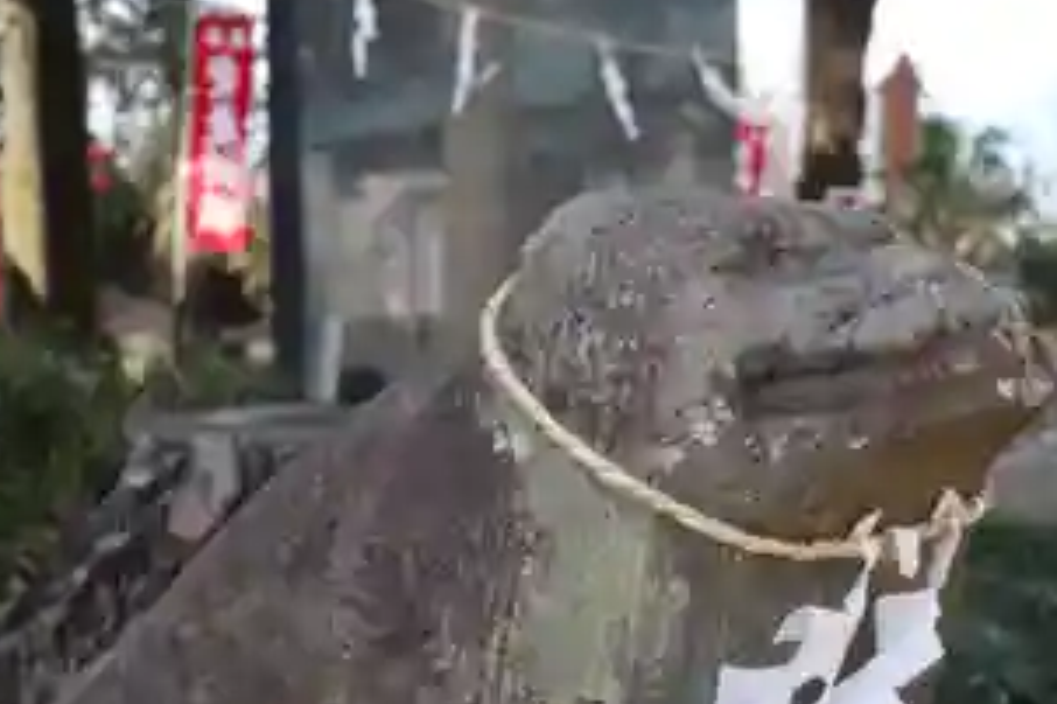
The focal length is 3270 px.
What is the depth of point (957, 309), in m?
1.638
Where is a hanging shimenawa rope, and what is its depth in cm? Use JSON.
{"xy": [684, 509], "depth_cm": 165.5}
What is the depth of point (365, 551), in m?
1.843
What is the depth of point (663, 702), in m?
1.688
